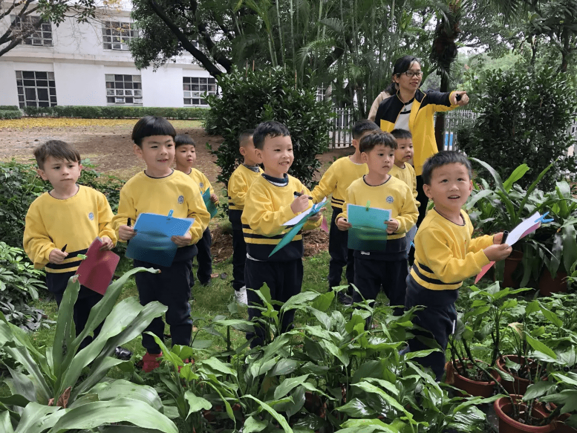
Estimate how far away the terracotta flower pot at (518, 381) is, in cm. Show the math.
Endpoints: (507, 354), (521, 395)
Real span ≈ 20.3 cm
Span in pixels = √((521 − 507)² + (395 − 354)²) = 43 px
Focal length ≈ 460 px
Depth = focal length × real span ÷ span in pixels = 460 × 20.3 ÷ 43 = 217.2 cm
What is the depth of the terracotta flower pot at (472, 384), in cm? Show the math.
Endpoints: (446, 371), (493, 393)
Real span ≈ 25.3 cm
Span in pixels = √((493 − 446)² + (393 − 371)²) = 52 px
Depth = focal length × real span ÷ span in pixels = 460 × 25.3 ÷ 52 = 223.8 cm
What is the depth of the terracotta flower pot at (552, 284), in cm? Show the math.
Endpoints: (539, 282), (566, 282)
Real span ≈ 23.5 cm
Span in pixels = 566 − 539 = 27 px
Depth = focal length × real span ÷ span in pixels = 460 × 23.5 ÷ 27 = 400.4 cm
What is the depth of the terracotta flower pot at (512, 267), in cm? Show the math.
Endpoints: (515, 250), (505, 287)
Real span ≈ 33.8 cm
Span in pixels = √((515 − 505)² + (287 − 250)²) = 38 px
Depth = focal length × real span ÷ span in pixels = 460 × 33.8 ÷ 38 = 409.2 cm
